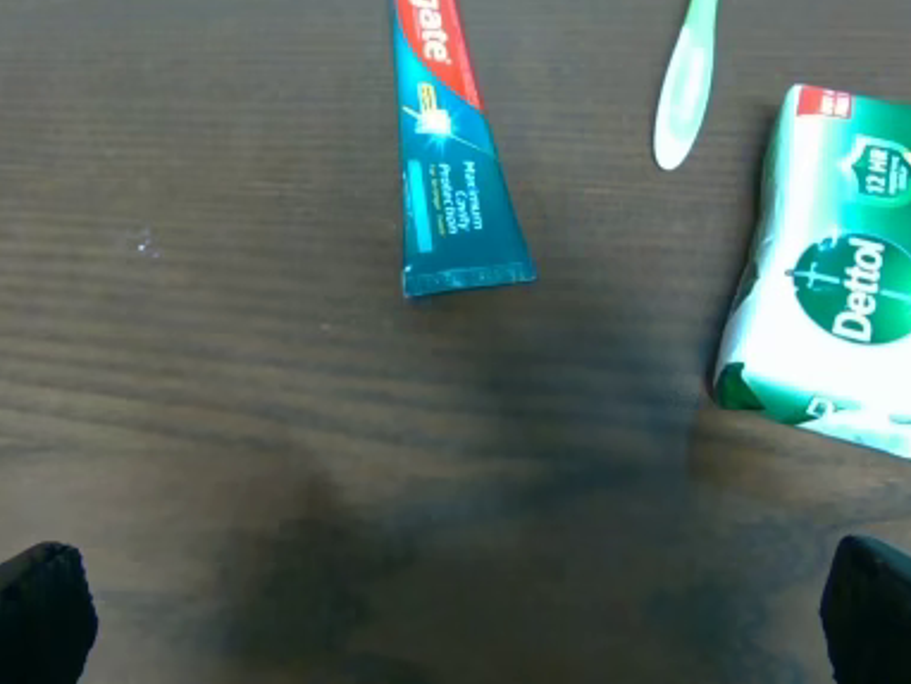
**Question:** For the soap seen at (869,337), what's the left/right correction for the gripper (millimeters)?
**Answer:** right 91 mm

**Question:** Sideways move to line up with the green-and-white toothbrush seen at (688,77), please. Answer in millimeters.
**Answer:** right 74 mm

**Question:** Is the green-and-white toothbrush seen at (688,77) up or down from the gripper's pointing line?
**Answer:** up

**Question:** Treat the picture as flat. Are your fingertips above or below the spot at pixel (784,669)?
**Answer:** above

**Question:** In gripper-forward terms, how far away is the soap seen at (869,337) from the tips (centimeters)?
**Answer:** 7.1 cm

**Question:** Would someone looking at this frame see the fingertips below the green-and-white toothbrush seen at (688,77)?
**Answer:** yes

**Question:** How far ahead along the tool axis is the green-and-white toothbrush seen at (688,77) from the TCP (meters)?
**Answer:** 0.164 m

